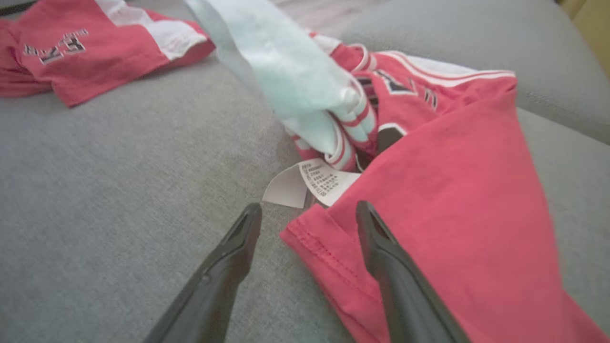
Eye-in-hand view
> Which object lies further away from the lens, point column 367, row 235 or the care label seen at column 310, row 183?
the care label seen at column 310, row 183
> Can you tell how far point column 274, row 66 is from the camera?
around 10.0 cm
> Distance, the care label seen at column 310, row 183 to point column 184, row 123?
around 12.3 cm
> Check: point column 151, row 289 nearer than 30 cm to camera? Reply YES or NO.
YES
